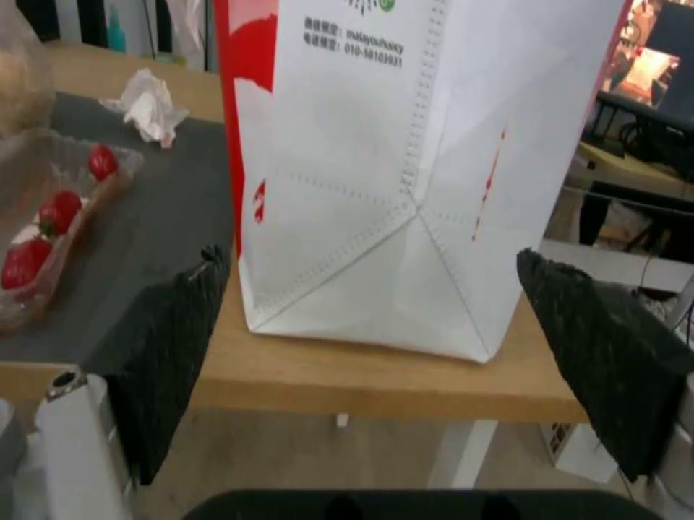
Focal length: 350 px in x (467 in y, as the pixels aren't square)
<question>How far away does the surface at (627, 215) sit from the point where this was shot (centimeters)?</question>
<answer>Approximately 159.2cm.</answer>
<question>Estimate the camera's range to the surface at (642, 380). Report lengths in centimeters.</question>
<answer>That's 7.7cm.</answer>
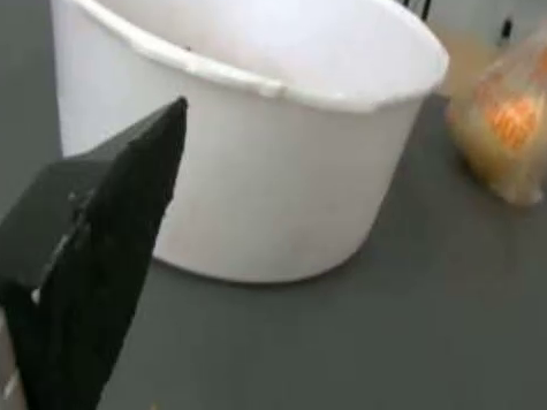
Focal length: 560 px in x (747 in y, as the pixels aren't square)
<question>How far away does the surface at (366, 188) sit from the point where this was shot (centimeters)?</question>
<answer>Approximately 29.1cm.</answer>
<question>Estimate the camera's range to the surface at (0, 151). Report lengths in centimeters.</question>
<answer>That's 32.8cm.</answer>
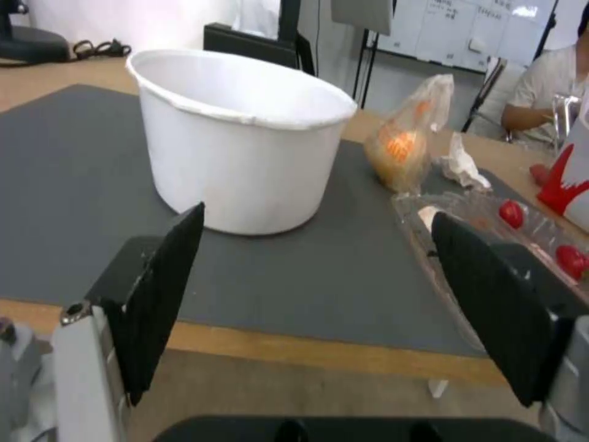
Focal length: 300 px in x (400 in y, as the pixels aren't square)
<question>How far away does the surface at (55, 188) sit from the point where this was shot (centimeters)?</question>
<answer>Approximately 28.2cm.</answer>
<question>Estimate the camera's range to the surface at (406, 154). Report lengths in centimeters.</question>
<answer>That's 41.1cm.</answer>
